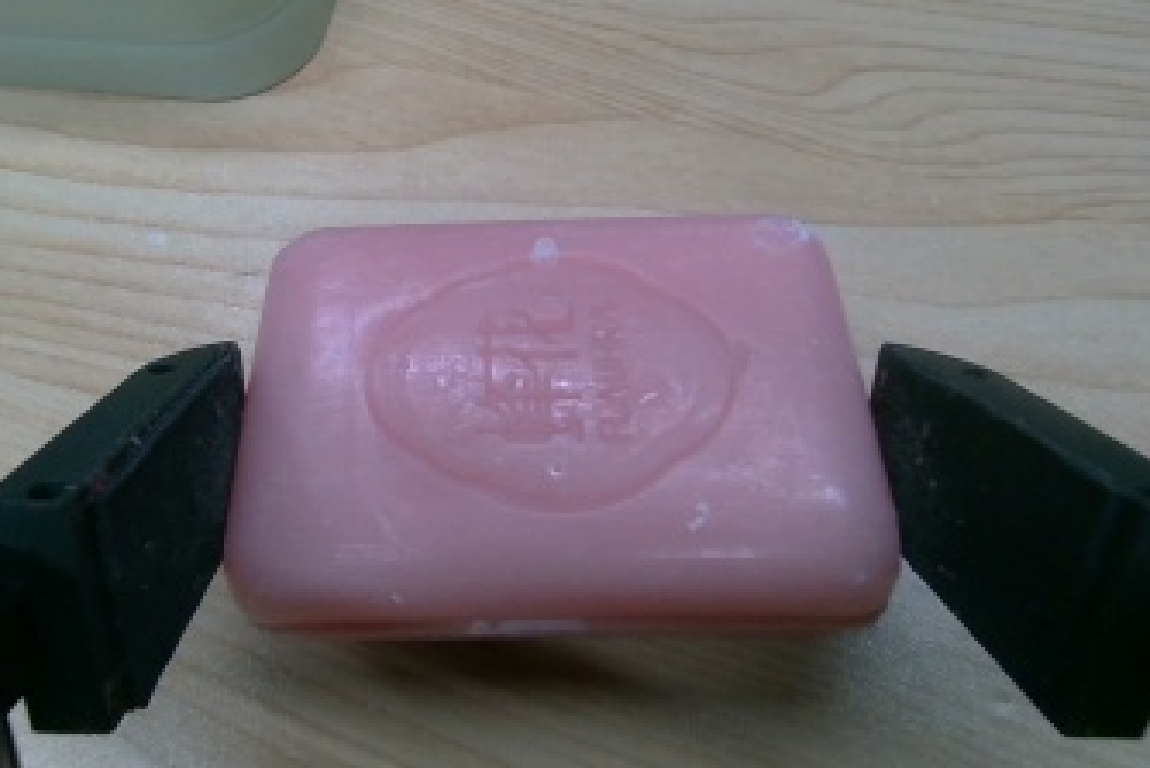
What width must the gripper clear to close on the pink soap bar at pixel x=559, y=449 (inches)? 2 in.
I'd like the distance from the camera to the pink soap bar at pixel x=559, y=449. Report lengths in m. 0.08 m.
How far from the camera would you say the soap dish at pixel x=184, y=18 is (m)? 0.14 m.
